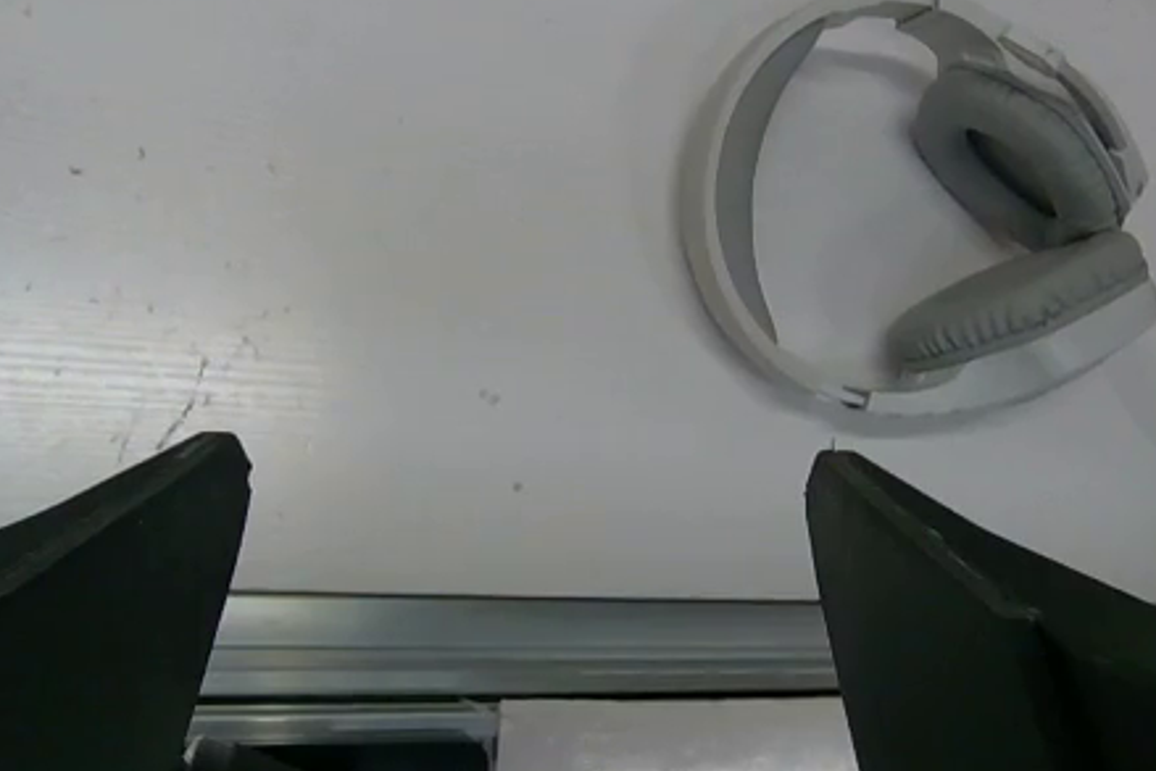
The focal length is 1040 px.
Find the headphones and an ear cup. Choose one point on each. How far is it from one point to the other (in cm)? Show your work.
Headphones: at (1023, 138), depth ≈ 45.8 cm
Ear cup: at (1028, 296), depth ≈ 43.0 cm
Difference in the image plane ≈ 7.2 cm
Depth difference = 45.8 - 43.0 = 2.8 cm
Total distance = sqrt(difference in the image plane^2 + depth difference^2) = sqrt(7.2^2 + 2.8^2) = 7.7 cm
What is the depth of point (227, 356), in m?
0.416
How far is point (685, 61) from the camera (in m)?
0.501
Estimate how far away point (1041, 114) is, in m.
0.450
